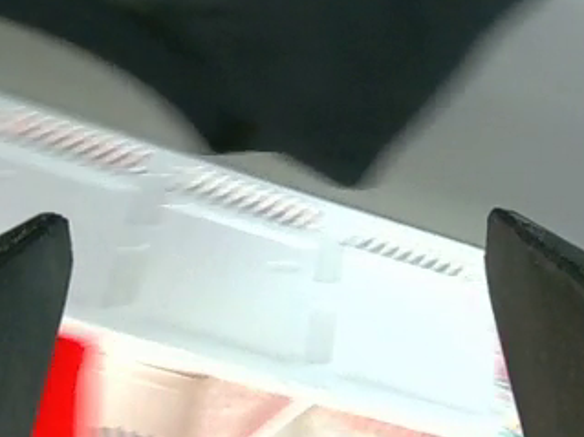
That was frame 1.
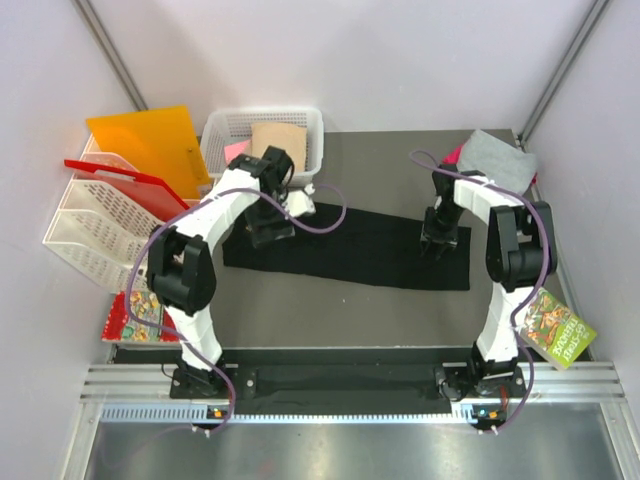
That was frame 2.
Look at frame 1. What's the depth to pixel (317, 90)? 9.3 inches
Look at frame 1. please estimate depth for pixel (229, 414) 18.2 inches
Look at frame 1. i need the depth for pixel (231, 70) 9.6 inches
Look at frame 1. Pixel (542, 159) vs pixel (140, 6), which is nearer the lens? pixel (140, 6)
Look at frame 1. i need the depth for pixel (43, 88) 11.4 inches
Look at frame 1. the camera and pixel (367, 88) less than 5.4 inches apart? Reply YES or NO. NO
